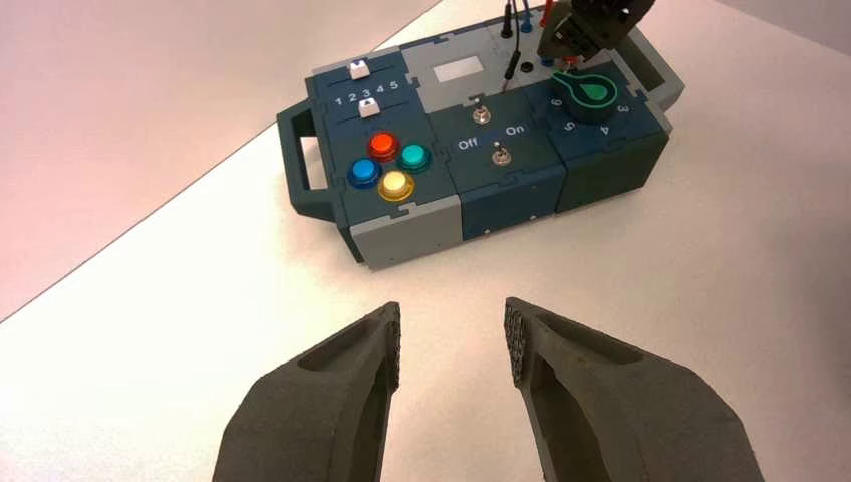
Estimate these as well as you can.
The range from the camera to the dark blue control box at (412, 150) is 39.8cm.
